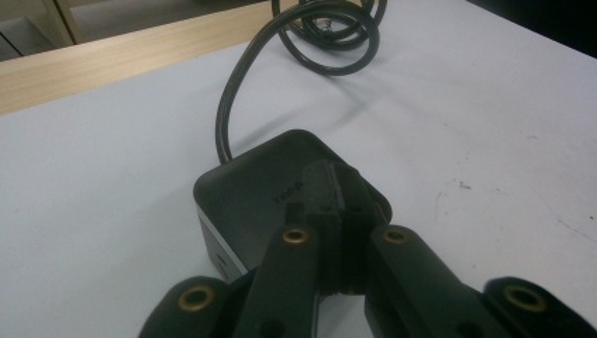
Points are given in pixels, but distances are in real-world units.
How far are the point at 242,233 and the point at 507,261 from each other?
16.2cm

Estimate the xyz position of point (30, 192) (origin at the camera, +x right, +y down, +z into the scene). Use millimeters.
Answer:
(-144, 12, 163)

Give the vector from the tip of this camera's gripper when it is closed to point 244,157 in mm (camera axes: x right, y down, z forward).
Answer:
(-32, -12, 11)

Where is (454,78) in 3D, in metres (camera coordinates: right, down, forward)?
(0.152, -0.089, 0.296)

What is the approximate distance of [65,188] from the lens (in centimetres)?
16.7

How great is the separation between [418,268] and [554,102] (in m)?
0.34

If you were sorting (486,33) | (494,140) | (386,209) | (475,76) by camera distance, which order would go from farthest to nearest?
(486,33) > (475,76) > (494,140) > (386,209)

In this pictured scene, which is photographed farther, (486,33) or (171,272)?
(486,33)

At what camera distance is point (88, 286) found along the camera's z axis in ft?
0.45

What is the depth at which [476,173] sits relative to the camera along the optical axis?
0.714 feet

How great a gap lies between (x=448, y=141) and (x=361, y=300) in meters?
0.15

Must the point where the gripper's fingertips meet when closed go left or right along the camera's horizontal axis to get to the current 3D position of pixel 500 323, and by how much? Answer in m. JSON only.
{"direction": "right", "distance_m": 0.026}

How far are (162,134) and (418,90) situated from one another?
0.709ft

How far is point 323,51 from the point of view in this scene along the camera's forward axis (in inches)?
11.56

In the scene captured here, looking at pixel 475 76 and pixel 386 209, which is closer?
pixel 386 209

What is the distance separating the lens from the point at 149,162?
18.5cm

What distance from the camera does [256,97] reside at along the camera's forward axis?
23.6 cm

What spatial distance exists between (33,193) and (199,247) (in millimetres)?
95

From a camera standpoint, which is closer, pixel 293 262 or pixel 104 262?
pixel 293 262

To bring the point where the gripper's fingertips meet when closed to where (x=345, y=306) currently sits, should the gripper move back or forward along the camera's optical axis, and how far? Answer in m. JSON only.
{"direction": "forward", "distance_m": 0.034}

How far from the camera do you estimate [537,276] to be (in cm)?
17.3

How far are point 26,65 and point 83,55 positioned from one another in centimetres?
4.2

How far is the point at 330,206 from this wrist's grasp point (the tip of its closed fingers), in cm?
3.3

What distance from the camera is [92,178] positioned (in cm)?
17.3

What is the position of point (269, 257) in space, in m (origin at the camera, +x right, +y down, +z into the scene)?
(-0.006, 0.019, 0.065)

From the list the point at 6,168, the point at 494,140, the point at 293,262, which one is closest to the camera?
the point at 293,262

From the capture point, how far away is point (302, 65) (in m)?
0.27
